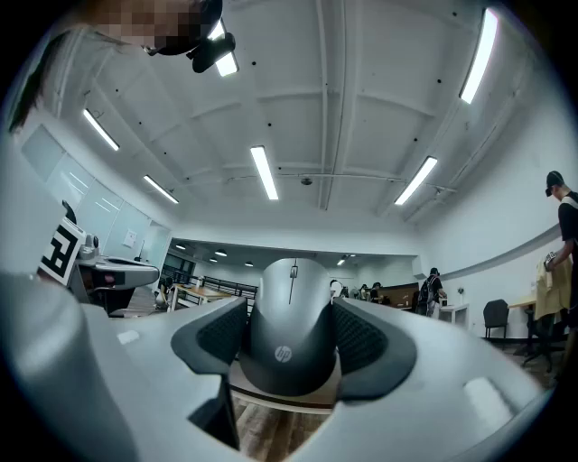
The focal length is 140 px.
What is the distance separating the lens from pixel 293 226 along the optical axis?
154.47 inches

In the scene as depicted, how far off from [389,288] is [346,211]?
156.39 inches

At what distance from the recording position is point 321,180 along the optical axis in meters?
2.951

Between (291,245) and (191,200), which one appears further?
(191,200)

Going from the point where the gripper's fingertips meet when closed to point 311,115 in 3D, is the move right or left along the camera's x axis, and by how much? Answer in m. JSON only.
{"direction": "right", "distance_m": 0.379}

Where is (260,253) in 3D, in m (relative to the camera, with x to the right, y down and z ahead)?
(-1.278, 0.982, 6.032)

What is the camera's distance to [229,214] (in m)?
4.361

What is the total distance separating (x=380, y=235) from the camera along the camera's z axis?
137.68 inches

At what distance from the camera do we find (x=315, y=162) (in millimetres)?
2766

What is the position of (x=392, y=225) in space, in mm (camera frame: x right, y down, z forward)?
(3137, -191, 3557)

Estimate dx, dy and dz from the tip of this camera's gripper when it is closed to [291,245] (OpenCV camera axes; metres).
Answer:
(0.072, 0.345, 3.599)

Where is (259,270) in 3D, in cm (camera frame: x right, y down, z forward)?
(-127.0, 169.3, 573.5)

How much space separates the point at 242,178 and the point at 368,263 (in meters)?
5.923

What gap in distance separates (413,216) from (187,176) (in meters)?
6.864

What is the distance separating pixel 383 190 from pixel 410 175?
78.0 cm

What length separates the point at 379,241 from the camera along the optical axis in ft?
11.269

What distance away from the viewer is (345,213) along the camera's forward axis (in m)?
3.883

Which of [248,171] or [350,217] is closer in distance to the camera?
[248,171]

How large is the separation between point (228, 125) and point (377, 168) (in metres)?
3.208

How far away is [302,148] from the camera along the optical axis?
2.495 meters

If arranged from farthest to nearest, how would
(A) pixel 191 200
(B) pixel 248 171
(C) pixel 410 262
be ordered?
1. (A) pixel 191 200
2. (C) pixel 410 262
3. (B) pixel 248 171

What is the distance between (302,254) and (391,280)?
3.975 metres

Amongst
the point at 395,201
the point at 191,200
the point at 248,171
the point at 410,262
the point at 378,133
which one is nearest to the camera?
the point at 378,133

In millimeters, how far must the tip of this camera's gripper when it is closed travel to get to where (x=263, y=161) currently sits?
2171

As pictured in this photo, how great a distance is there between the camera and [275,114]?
1.912 meters

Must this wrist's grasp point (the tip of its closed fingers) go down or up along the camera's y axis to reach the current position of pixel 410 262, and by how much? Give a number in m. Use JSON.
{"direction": "down", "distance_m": 1.013}
